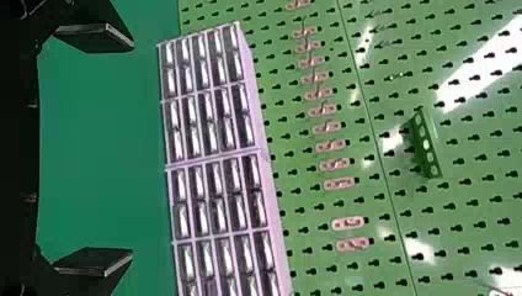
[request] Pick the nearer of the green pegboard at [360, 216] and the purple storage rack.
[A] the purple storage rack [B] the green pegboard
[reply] [A]
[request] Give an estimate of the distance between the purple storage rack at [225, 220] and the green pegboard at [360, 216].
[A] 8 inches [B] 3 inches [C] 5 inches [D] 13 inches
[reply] [D]
